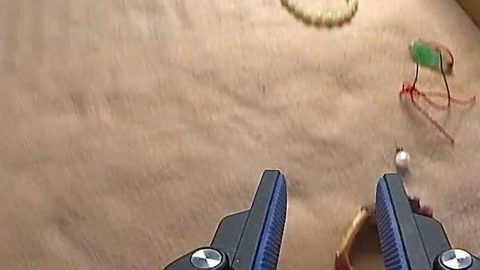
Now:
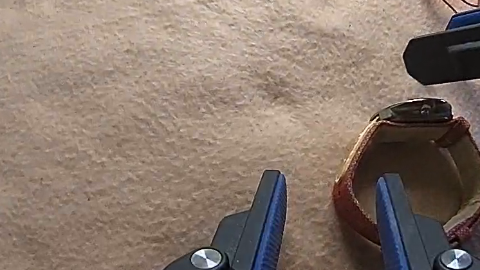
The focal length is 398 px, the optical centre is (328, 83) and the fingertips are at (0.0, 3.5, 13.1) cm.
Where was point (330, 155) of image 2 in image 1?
[333, 235]
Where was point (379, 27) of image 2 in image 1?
[369, 133]
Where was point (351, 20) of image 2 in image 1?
[347, 129]
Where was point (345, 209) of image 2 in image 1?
out of view
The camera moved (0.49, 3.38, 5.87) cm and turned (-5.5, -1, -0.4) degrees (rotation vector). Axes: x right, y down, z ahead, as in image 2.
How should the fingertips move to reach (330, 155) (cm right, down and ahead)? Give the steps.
In image 1: (333, 235)
Lens distortion: too large to triangulate
Depth ≈ 14.8 cm
Right of the camera = (x - centre x) * depth / focal length = (330 - 328) * 14.8 / 398 = 0.1 cm
Down from the camera = (y - centre y) * depth / focal length = (155 - 83) * 14.8 / 398 = 2.7 cm
From the fingertips = (right, down, depth) - fingertips = (0.1, 2.7, 14.8) - (0.0, 3.5, 13.1) = (0.1, -0.8, 1.7) cm
Would closing now pinch that exact spot? no
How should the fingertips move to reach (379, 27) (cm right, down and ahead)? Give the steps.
In image 1: (369, 133)
Lens distortion: small
Without the rotation = (369, 133) rotated by (5.5, 1, 0.4) degrees = (375, 95)
Disparity in y = 95 - 27 = 68 px
Pixels from centre = 95 - 83 = 12 px
Depth = (focal length * move down - pixels from centre * move ahead) / disparity = (398 * 3.38 - 12 * 5.87) / 68 = (1345.24 - 70.44) / 68 = 1274.8 / 68 = 18.7 cm
Right of the camera = (x - centre x) * depth / focal length = (379 - 328) * 18.7 / 398 = 2.4 cm
Down from the camera = (y - centre y) * depth / focal length = (27 - 83) * 18.7 / 398 = -2.6 cm
From the fingertips = (right, down, depth) - fingertips = (2.4, -2.6, 18.7) - (0.0, 3.5, 13.1) = (2.4, -6.1, 5.6) cm
Would closing now pinch that exact spot? no
